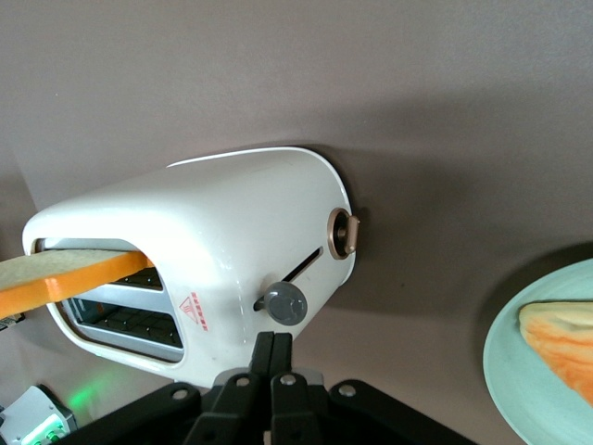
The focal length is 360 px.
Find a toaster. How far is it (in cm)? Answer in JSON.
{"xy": [239, 229], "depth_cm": 19.3}
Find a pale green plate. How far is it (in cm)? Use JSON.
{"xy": [544, 412], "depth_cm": 28.2}
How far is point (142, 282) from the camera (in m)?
0.238
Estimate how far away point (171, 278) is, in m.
0.194
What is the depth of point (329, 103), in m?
0.288
